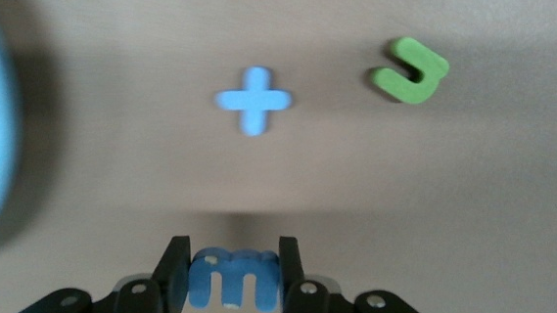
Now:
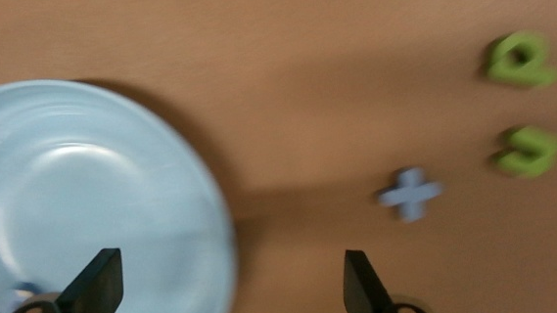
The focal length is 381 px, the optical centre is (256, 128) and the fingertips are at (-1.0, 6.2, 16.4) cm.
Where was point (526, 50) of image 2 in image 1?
out of view
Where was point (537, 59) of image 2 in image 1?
out of view
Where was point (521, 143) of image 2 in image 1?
[400, 59]
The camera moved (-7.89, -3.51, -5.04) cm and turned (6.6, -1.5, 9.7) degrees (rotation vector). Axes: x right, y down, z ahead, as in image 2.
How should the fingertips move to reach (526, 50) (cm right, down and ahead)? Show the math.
Match in image 1: out of view, so can't triangulate
Estimated depth ~ 19.6 cm
Right of the camera ~ 14.1 cm
Down from the camera ~ -4.1 cm
Offset = (right, down, depth) - fingertips = (14.1, -4.1, 19.6) - (-1.0, 6.2, 16.4) = (15.1, -10.3, 3.2) cm
Between the fingers? no
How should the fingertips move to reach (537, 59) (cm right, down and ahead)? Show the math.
Match in image 1: out of view, so can't triangulate
Estimated depth ~ 19.6 cm
Right of the camera ~ 14.7 cm
Down from the camera ~ -3.6 cm
Offset = (right, down, depth) - fingertips = (14.7, -3.6, 19.6) - (-1.0, 6.2, 16.4) = (15.7, -9.8, 3.2) cm
Between the fingers? no
